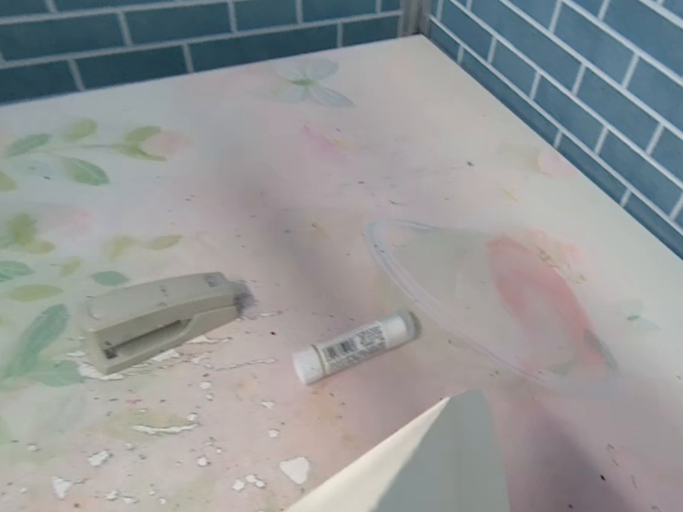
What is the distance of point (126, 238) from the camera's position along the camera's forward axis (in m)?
0.509

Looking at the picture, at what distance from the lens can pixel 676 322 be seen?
17.86 inches

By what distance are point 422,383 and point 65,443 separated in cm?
24.9

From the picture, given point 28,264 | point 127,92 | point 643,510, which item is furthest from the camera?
point 127,92

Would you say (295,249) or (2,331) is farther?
(295,249)

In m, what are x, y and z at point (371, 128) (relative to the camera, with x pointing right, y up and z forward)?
(0.042, 0.137, 0.649)

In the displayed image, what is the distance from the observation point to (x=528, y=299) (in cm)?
47.1

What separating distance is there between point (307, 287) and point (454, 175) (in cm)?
23.0

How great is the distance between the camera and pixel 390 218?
0.541 meters

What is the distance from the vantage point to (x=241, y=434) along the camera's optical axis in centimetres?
37.7

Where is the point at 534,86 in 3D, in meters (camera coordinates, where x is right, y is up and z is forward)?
(0.262, 0.210, 0.690)

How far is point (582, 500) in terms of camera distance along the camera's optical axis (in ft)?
1.098

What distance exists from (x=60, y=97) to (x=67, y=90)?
72 millimetres

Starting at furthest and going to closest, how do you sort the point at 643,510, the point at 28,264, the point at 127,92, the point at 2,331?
the point at 127,92 → the point at 28,264 → the point at 2,331 → the point at 643,510

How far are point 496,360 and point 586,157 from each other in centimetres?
35.0

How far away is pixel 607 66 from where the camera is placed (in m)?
0.582

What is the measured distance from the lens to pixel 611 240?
20.95 inches

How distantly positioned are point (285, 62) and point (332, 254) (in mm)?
331

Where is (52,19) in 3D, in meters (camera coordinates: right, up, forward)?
(-0.291, 0.224, 0.669)

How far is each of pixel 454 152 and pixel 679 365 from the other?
33.8 cm

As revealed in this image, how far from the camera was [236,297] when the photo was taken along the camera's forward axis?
0.465 meters

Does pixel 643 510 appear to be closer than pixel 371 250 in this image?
Yes

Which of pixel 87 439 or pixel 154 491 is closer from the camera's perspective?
pixel 154 491
